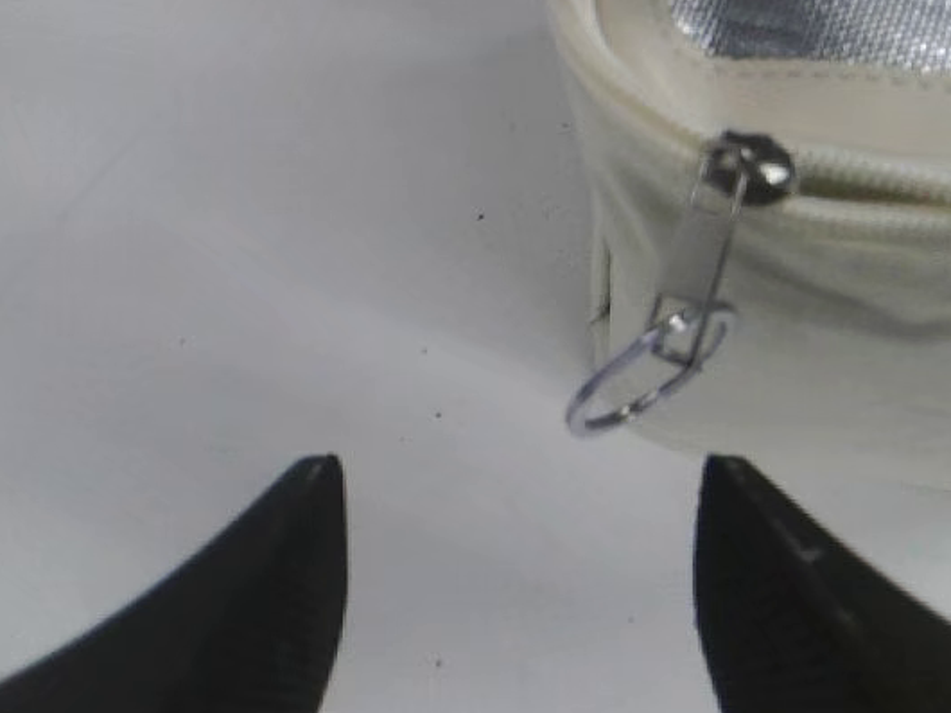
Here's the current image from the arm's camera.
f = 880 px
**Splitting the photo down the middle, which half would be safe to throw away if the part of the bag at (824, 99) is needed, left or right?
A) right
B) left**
B

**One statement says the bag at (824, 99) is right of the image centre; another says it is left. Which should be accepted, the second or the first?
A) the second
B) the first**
B

